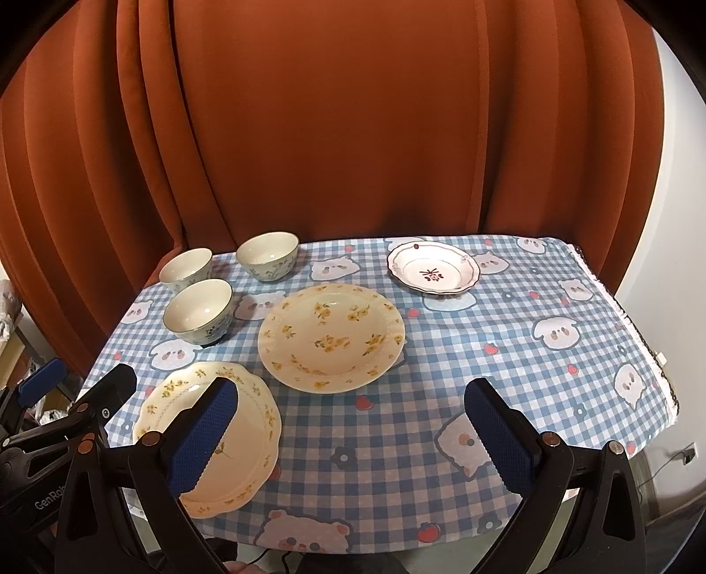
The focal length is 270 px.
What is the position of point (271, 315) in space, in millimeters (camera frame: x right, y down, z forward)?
(-119, 19, 393)

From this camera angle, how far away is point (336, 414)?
0.307 m

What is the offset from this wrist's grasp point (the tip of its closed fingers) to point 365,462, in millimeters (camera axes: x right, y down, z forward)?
(14, 136, 130)

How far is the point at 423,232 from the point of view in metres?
0.606

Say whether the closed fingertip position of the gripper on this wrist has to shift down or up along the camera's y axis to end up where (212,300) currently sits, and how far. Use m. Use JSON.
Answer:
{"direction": "up", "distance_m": 0.042}

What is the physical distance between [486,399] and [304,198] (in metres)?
0.547

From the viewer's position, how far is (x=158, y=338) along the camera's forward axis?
41.1 cm

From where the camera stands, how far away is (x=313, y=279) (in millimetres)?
515

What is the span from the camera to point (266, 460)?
0.778 ft

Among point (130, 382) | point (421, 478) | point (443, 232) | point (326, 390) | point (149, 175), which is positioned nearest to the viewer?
point (130, 382)

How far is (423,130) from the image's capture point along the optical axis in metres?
0.439

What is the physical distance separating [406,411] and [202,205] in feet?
1.856

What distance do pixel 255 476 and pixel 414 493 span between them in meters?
0.166

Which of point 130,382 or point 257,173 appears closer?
point 130,382

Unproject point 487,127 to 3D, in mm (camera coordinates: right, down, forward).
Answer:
(275, -353, 412)

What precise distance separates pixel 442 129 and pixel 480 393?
20.64 inches

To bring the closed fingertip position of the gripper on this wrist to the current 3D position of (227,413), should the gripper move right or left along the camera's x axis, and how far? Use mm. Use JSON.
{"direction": "left", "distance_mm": 52}

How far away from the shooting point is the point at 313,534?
19.7 centimetres

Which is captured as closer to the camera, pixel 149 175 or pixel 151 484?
pixel 151 484

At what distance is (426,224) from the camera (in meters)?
0.591

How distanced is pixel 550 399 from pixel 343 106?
589mm

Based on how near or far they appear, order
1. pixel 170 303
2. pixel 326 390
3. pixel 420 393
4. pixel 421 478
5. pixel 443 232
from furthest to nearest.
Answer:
pixel 443 232 > pixel 170 303 > pixel 420 393 > pixel 326 390 > pixel 421 478

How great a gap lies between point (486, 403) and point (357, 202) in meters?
0.534

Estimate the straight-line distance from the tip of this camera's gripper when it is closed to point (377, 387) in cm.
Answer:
21.8

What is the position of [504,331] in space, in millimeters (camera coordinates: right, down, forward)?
(245, 45, 383)

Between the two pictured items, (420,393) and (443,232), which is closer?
(420,393)

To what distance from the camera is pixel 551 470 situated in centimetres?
4.9
